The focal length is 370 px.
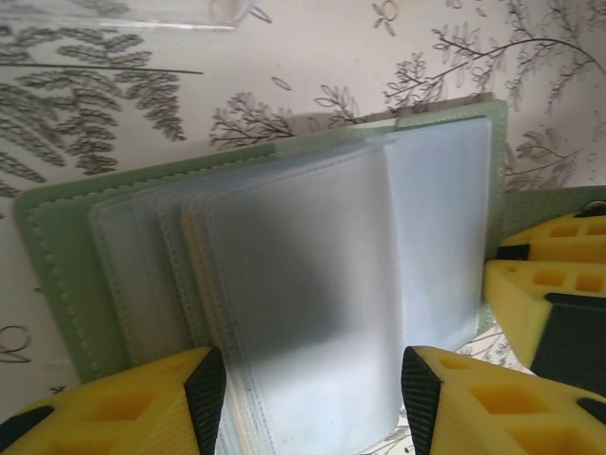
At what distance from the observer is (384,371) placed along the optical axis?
0.126 m

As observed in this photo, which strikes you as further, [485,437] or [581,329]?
[581,329]

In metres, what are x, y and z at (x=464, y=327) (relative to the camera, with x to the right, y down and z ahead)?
(0.069, 0.043, 0.160)

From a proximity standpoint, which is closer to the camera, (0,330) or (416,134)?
(0,330)

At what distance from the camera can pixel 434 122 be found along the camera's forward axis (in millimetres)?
127

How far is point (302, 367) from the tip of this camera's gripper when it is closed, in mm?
14

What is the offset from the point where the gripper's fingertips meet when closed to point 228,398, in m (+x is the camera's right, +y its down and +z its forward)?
(-0.023, 0.011, 0.005)

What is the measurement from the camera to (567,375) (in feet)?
0.424

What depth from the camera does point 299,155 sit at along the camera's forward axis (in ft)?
0.336

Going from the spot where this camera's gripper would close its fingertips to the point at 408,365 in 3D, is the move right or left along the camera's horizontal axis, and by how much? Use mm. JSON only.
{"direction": "right", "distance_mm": 23}

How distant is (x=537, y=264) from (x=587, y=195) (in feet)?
0.150

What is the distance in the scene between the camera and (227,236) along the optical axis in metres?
0.088

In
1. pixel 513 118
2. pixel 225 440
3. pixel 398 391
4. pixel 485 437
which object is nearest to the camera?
pixel 485 437

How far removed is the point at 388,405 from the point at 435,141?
0.308 feet

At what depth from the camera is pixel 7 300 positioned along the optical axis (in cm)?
7.6

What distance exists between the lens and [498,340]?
19.0 cm

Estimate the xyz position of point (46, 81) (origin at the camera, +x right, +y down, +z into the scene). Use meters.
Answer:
(-0.051, -0.029, 0.072)

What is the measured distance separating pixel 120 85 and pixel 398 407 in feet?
0.438

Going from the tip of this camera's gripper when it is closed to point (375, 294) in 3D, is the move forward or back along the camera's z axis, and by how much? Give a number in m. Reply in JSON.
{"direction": "forward", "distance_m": 0.023}

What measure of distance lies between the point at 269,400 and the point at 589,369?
107 millimetres

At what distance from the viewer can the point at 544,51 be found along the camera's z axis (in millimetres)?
157

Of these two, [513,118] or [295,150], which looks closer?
[295,150]

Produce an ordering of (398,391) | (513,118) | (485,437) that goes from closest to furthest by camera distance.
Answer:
1. (485,437)
2. (398,391)
3. (513,118)

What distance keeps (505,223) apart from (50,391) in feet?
0.569

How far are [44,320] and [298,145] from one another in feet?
0.243

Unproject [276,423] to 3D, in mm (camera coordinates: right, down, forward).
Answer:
(-9, 57, 107)

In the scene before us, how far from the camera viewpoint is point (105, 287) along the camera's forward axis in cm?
8.5
